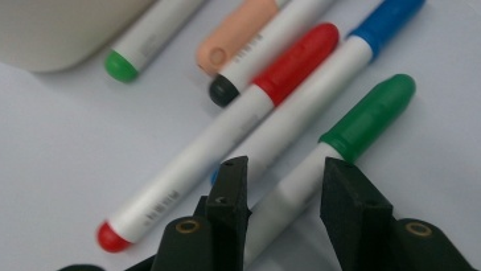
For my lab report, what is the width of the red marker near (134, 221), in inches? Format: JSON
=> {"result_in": 0.5}
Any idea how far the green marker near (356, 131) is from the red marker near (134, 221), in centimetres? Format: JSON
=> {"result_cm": 9.5}
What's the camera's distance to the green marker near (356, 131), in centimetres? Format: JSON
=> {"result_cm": 11.5}
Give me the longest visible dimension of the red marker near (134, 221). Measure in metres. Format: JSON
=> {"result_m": 0.136}
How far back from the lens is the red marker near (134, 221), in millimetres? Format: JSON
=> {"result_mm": 113}
